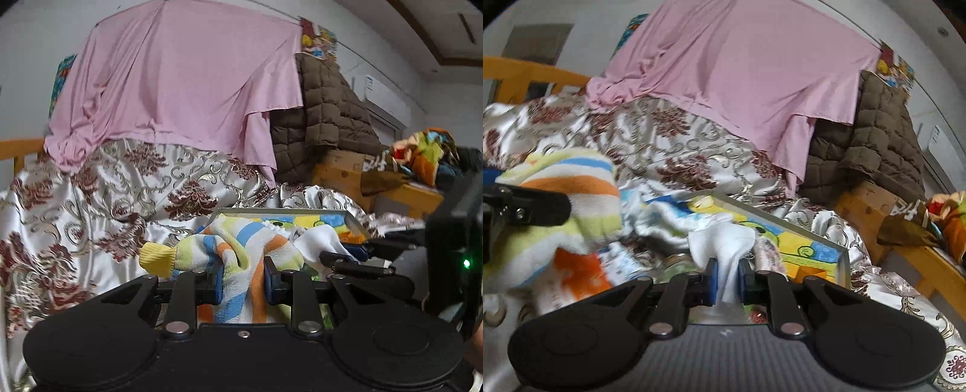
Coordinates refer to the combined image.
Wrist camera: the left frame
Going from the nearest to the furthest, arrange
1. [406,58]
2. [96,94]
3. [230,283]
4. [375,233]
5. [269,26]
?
[230,283], [375,233], [96,94], [269,26], [406,58]

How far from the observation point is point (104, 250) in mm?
307

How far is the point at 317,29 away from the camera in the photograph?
1244 millimetres

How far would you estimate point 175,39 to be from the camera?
922 millimetres

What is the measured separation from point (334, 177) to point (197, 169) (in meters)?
0.499

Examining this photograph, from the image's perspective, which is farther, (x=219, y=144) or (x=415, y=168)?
(x=219, y=144)

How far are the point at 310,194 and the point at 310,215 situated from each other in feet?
0.566

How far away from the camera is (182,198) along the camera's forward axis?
0.603 m

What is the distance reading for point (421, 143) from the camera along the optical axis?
510mm

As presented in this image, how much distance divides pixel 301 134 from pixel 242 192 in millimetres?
398

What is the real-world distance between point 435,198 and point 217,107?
1052mm

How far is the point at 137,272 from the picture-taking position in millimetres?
316

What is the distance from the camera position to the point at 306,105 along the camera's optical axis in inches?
34.13

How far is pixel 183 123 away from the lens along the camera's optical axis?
1.024 m

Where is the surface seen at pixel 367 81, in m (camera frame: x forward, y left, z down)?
(1.364, -0.953, -0.983)

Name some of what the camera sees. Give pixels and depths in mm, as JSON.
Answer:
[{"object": "striped sock", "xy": [241, 259], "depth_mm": 132}]

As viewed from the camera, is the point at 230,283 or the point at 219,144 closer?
the point at 230,283

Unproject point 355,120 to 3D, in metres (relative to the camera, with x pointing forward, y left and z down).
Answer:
(0.932, -0.533, -0.421)
